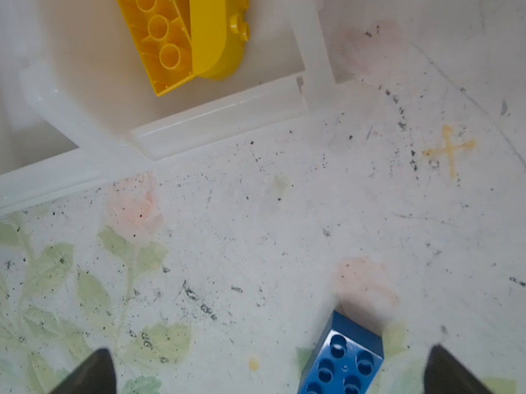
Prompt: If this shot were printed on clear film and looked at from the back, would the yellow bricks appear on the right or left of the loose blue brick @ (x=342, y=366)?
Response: right

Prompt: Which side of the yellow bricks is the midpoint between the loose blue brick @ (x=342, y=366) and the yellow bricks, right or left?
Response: right

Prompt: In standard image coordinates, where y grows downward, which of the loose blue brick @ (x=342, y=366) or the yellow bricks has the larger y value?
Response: the loose blue brick

